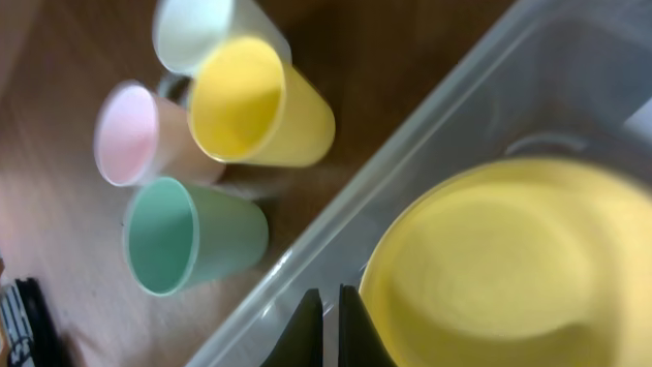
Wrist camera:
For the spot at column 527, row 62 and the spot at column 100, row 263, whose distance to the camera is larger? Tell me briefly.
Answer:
The spot at column 100, row 263 is farther.
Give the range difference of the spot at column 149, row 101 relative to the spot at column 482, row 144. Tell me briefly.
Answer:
Roughly 0.058 m farther from the camera.
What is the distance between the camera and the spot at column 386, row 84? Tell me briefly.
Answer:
0.246 m or so.
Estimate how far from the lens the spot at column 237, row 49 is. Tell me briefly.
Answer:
Its depth is about 0.211 m.
